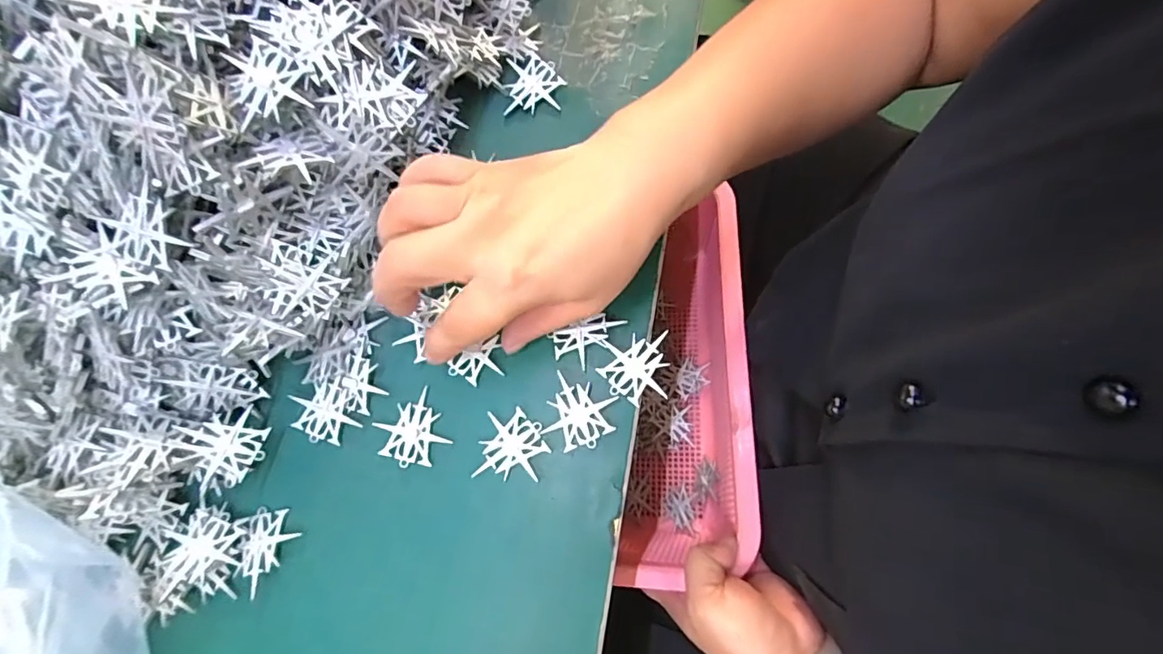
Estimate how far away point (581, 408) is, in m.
0.263
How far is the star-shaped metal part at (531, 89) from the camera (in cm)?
31.1
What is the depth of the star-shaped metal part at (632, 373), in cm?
26.6
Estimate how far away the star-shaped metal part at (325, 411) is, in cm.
27.5
